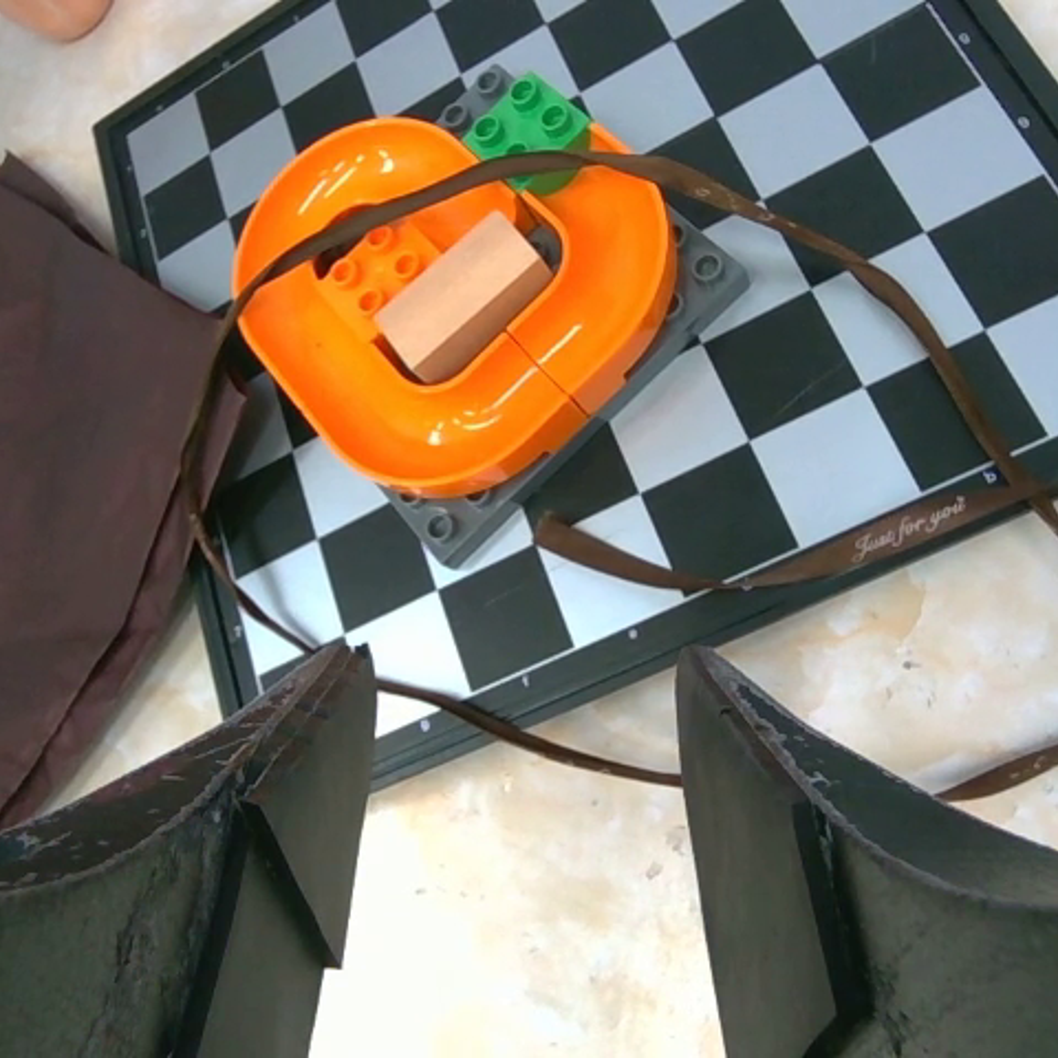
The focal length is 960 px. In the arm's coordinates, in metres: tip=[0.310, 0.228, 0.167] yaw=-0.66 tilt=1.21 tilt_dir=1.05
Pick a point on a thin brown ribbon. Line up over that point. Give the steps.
Thin brown ribbon: at (895, 534)
Going straight down, the gripper lands at: (702, 753)
Error right in the image ≈ 0.060 m
Error up in the image ≈ 0.050 m
Image right, in the arm's axes = (cos(yaw), sin(yaw)) = (cos(-0.66), sin(-0.66)) = (0.790, -0.613)
Image up, in the arm's axes = (-sin(yaw), cos(yaw)) = (0.613, 0.790)
Move = error right * image right + error up * image up = 0.060 * (0.790, -0.613) + 0.050 * (0.613, 0.790) = (0.078, 0.003) m
Goal = tip + move = (0.310, 0.228) + (0.078, 0.003) = (0.388, 0.231) m
Distance to move = sqrt(0.078^2 + 0.003^2) = 0.078 m
Lined up before moving (within 0.02 m)? 0.078 >= 0.02, so no
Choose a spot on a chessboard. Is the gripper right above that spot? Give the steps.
Chessboard: at (876, 111)
Going straight down, the gripper lands at: (702, 753)
Error right in the image ≈ 0.070 m
Error up in the image ≈ 0.187 m
Image right, in the arm's axes = (cos(yaw), sin(yaw)) = (cos(-0.66), sin(-0.66)) = (0.790, -0.613)
Image up, in the arm's axes = (-sin(yaw), cos(yaw)) = (0.613, 0.790)
Move = error right * image right + error up * image up = 0.070 * (0.790, -0.613) + 0.187 * (0.613, 0.790) = (0.170, 0.105) m
Goal = tip + move = (0.310, 0.228) + (0.170, 0.105) = (0.480, 0.333) m
Distance to move = sqrt(0.170^2 + 0.105^2) = 0.200 m
Lined up (within 0.02 m)? 0.200 >= 0.02, so no
